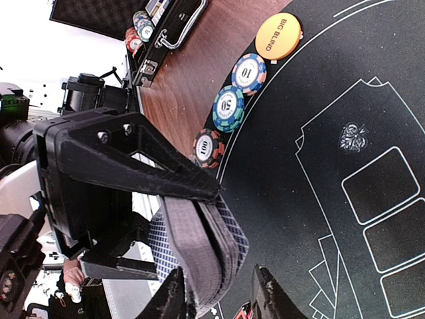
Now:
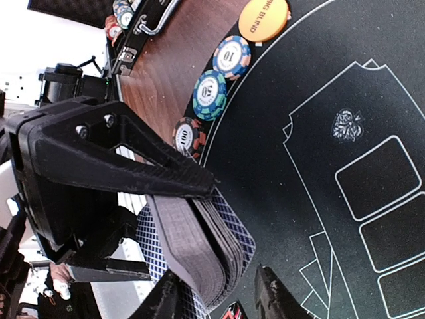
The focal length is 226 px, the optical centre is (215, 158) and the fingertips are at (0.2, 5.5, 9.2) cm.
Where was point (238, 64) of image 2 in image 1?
[254, 80]
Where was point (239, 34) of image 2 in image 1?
[256, 52]
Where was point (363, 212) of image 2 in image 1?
[367, 217]
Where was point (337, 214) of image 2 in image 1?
[343, 219]
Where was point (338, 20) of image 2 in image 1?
[345, 40]
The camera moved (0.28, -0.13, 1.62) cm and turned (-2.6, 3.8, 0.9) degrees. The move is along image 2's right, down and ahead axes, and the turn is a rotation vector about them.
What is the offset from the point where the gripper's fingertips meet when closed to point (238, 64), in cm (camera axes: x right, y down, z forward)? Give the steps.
In image 1: (254, 80)
Lens distortion: small
Corrected for the turn = (254, 80) rotated by (2.6, -3.8, -0.9) degrees = (238, 69)
Parallax in y = 69 − 64 = 5 px, too small to triangulate
Estimated depth ≈ 17.2 cm
Right of the camera ≈ 1.8 cm
Down from the camera ≈ -7.6 cm
Offset = (right, down, depth) − fingertips = (1.8, -7.6, 17.2) − (0.2, 5.5, 9.2) = (1.6, -13.1, 8.0) cm
If I closed now, would that point be between the fingertips? no
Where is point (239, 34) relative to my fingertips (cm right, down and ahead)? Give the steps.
In image 1: (256, 52)
Lens distortion: too large to triangulate
Estimated depth ≈ 17.8 cm
Right of the camera ≈ 2.1 cm
Down from the camera ≈ -10.8 cm
Offset = (right, down, depth) − fingertips = (2.1, -10.8, 17.8) − (0.2, 5.5, 9.2) = (1.9, -16.3, 8.6) cm
If I closed now, would that point be between the fingertips? no
